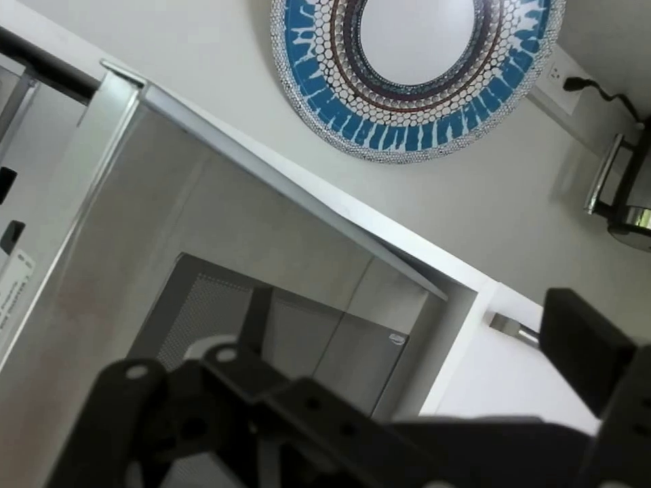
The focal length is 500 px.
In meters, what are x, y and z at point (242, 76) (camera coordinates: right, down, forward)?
(-0.121, -0.244, 0.721)

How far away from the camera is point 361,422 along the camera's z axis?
0.086 meters

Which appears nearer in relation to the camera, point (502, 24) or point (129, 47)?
point (129, 47)

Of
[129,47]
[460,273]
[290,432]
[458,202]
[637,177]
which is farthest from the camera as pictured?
[637,177]

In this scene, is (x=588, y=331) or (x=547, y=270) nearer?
(x=588, y=331)

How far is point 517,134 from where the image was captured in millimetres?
987

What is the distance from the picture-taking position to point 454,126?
85.2cm

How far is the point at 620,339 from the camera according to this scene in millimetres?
128

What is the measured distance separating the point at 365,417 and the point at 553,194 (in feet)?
3.567

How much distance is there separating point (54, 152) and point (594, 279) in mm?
1164

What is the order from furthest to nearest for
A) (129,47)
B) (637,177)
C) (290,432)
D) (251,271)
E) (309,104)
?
1. (637,177)
2. (309,104)
3. (129,47)
4. (251,271)
5. (290,432)

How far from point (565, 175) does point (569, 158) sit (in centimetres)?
3.7

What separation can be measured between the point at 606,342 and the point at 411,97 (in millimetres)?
732

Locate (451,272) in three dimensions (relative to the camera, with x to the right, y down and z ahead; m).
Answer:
(0.117, 0.026, 0.466)

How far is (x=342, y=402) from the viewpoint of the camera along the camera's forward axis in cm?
9.1

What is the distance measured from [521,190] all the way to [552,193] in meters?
0.088

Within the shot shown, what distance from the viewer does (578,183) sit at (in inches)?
42.79

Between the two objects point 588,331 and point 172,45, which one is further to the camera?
point 172,45

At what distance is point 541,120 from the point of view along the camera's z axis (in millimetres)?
1011

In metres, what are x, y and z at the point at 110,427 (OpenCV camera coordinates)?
(-0.039, 0.033, 0.088)

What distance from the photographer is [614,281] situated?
1.199 metres

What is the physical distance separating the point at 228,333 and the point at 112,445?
0.251m

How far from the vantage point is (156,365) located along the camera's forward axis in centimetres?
10.8
